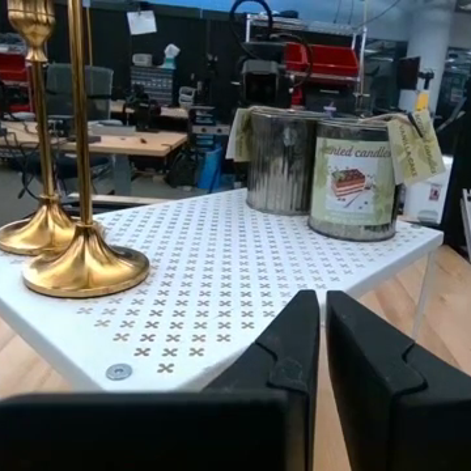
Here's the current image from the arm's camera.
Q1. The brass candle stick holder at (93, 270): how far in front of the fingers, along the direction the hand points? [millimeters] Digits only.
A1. 108

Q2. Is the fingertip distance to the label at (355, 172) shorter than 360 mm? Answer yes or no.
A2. yes

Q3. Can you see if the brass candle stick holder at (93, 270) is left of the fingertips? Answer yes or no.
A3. yes

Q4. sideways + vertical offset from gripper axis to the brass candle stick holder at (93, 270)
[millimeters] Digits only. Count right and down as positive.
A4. -112, 36

